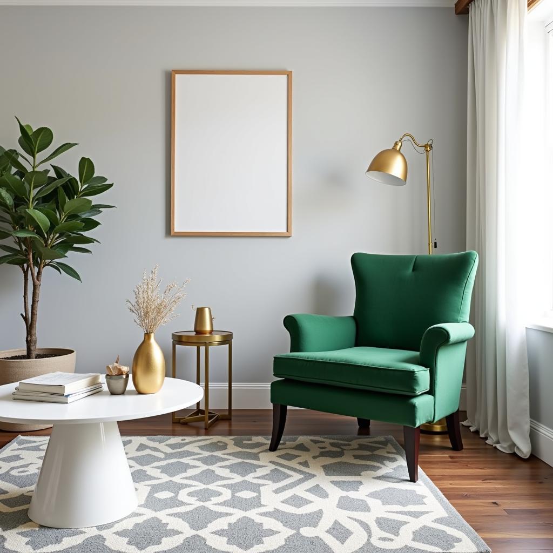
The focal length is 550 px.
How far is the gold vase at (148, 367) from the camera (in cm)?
202.1
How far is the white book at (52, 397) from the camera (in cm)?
190.2
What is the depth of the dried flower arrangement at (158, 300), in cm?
208.4
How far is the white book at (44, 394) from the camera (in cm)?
191.3
